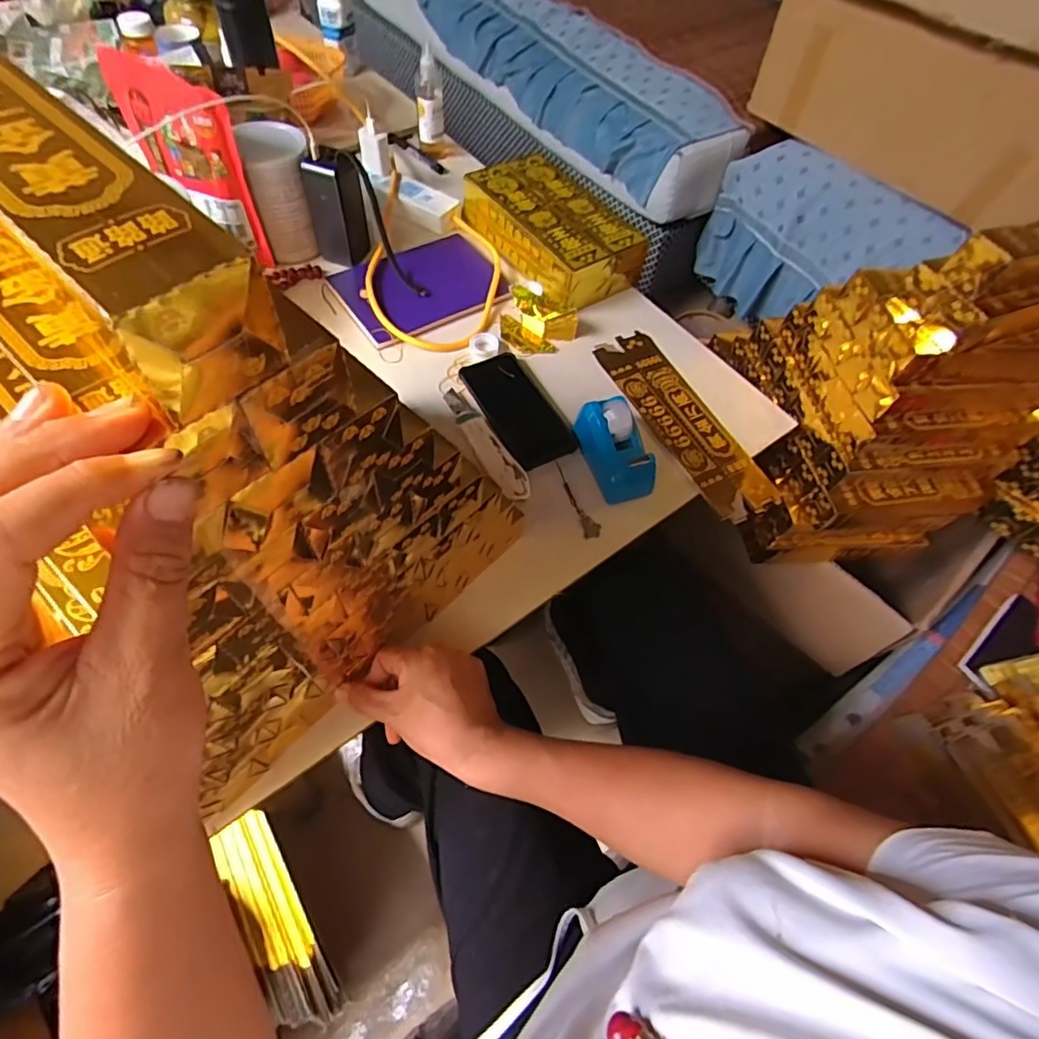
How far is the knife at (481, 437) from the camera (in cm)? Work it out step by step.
Opposite edges: (444, 389), (527, 500)
Actual size parallel to the image plane ~ 15.4 cm
Size in the image = sqrt((527 - 444)**2 + (500 - 389)**2) = 139 px
Focal length ~ 560 px
Depth = focal length * actual size / size in the image = 560 * 15.4 / 139 = 62.0 cm
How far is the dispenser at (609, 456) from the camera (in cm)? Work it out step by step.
Opposite edges: (591, 401), (639, 498)
Actual size parallel to the image plane ~ 11.7 cm
Size in the image = sqrt((639 - 591)**2 + (498 - 401)**2) = 108 px
Depth = focal length * actual size / size in the image = 560 * 11.7 / 108 = 60.7 cm
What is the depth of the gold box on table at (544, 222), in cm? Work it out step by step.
Opposite edges: (486, 167), (621, 291)
Actual size parallel to the image plane ~ 26.1 cm
Size in the image = sqrt((621 - 486)**2 + (291 - 167)**2) = 183 px
Depth = focal length * actual size / size in the image = 560 * 26.1 / 183 = 79.9 cm
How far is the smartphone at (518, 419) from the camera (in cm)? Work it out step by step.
Opposite edges: (481, 360), (554, 460)
Actual size parallel to the image plane ~ 14.4 cm
Size in the image = sqrt((554 - 481)**2 + (460 - 360)**2) = 124 px
Depth = focal length * actual size / size in the image = 560 * 14.4 / 124 = 65.0 cm
